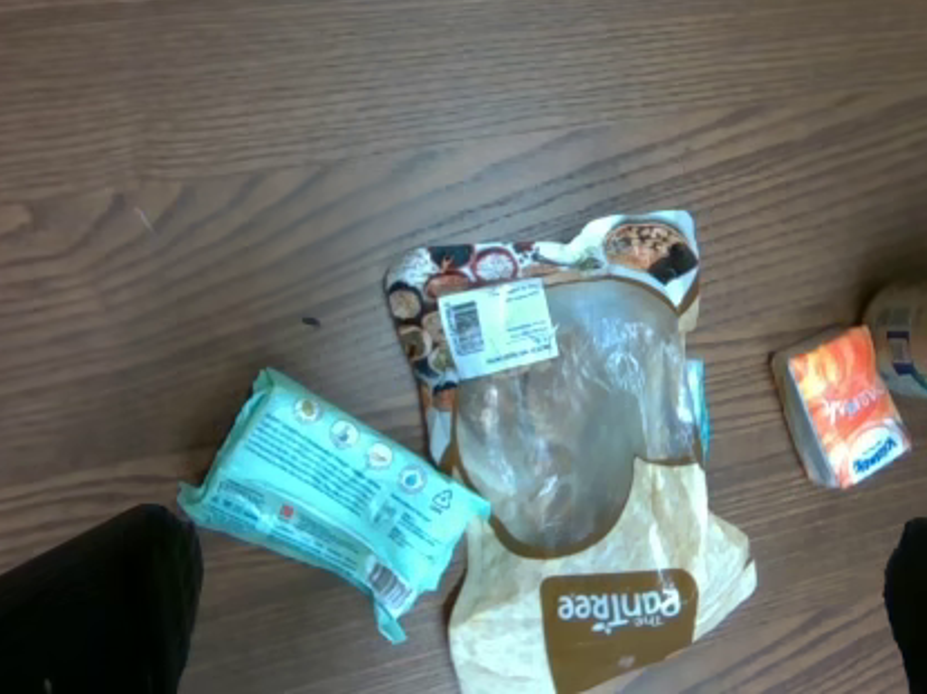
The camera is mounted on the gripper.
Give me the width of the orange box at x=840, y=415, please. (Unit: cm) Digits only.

5.7

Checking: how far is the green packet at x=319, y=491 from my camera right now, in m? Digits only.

0.321

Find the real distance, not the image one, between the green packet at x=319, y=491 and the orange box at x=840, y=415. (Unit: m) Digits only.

0.263

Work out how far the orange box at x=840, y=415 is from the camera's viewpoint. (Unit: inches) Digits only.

15.0

